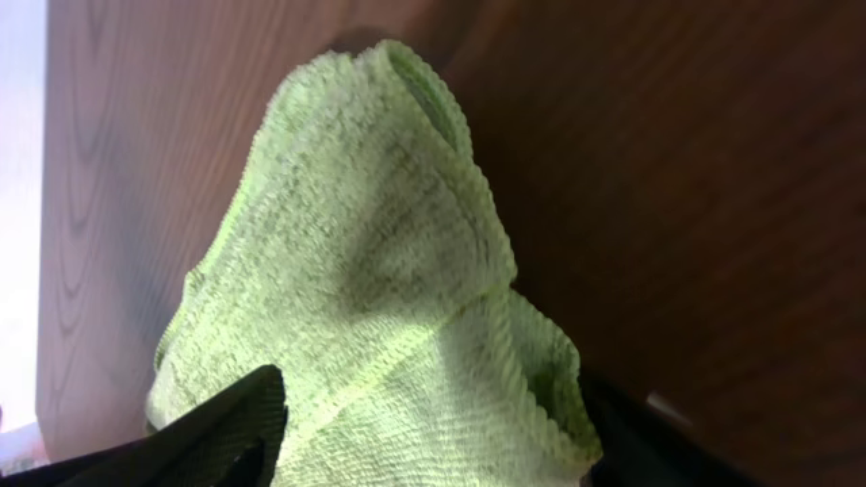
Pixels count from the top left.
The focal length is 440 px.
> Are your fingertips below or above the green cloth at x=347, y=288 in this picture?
below
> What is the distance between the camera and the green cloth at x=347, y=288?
~11.4 centimeters
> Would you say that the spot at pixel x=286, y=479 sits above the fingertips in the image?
no
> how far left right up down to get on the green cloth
left 2.1 centimeters and up 1.3 centimeters
